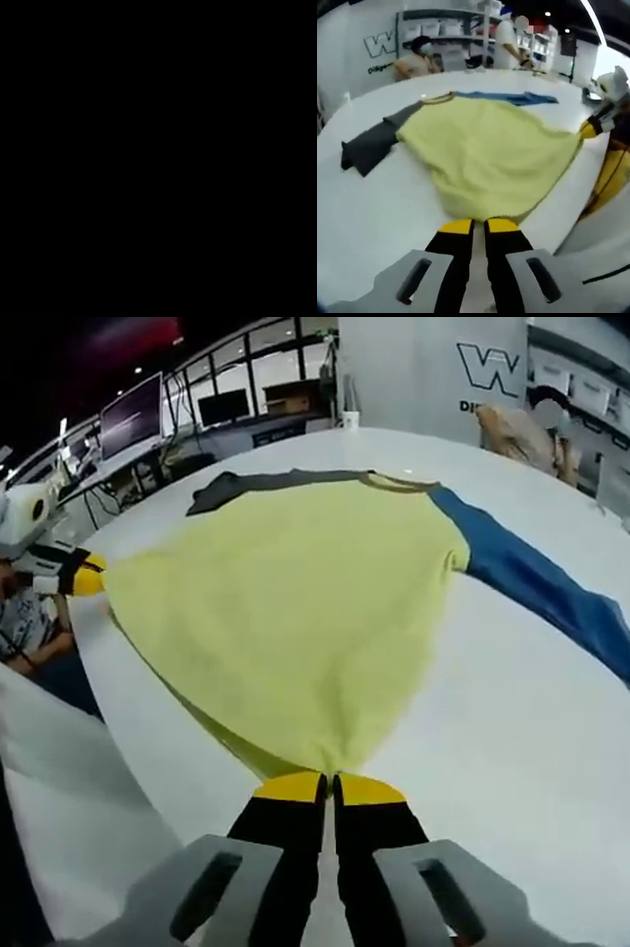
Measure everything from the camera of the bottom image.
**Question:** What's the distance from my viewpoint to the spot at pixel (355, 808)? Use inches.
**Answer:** Around 2.9 in.

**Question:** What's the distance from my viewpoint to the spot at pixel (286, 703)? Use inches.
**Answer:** Around 6.1 in.

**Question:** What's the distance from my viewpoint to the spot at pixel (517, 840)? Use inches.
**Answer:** Around 3.4 in.

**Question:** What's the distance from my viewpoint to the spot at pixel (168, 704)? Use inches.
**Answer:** Around 6.7 in.

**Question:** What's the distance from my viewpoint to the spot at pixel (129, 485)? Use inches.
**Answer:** Around 119.3 in.

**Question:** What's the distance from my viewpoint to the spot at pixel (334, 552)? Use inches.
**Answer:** Around 10.2 in.

